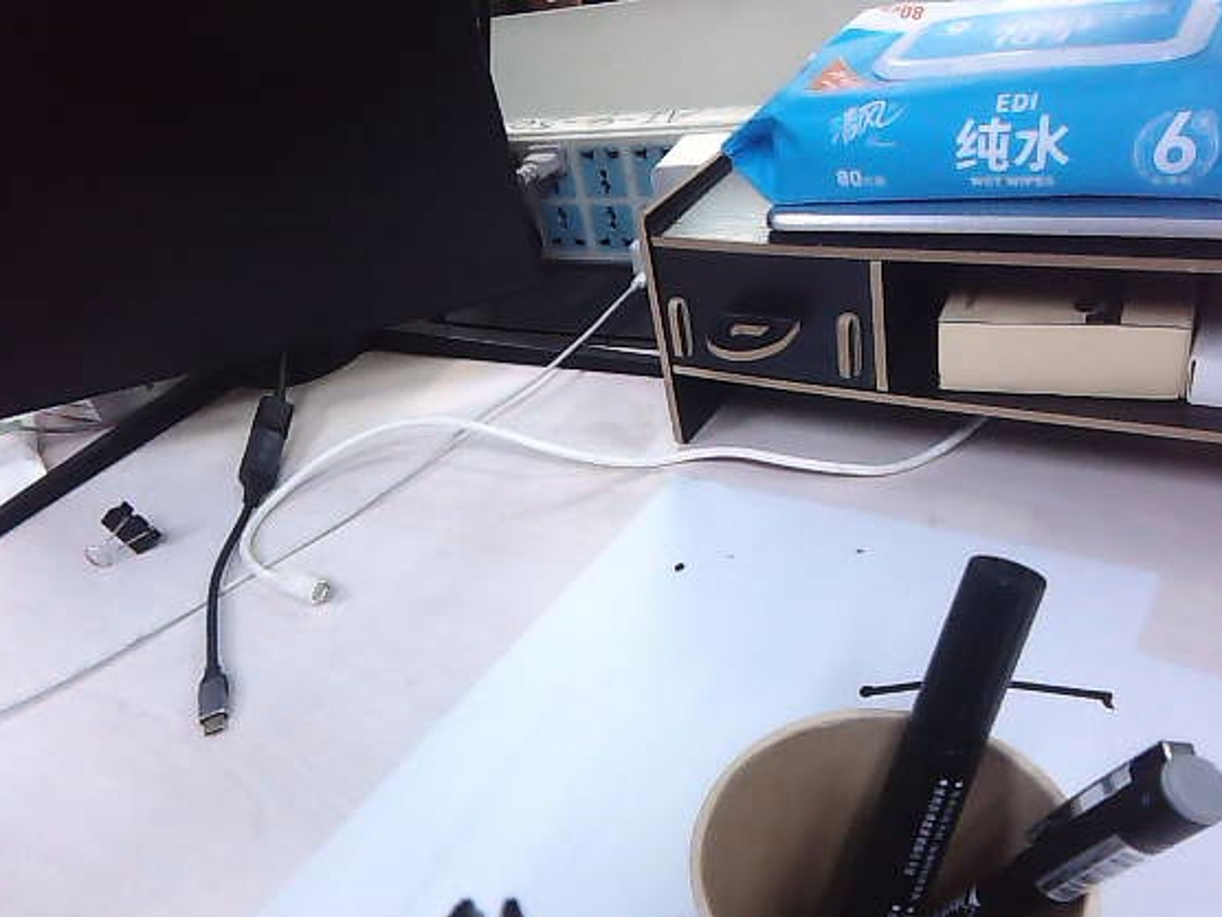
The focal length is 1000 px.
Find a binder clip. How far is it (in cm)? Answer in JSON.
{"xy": [132, 537], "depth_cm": 52.9}
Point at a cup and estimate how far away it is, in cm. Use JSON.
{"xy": [783, 819], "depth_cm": 23.0}
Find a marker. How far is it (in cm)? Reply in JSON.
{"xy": [1163, 797], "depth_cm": 15.0}
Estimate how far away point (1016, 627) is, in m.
0.20
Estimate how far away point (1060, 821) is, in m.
0.17
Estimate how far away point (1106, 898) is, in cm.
27.6
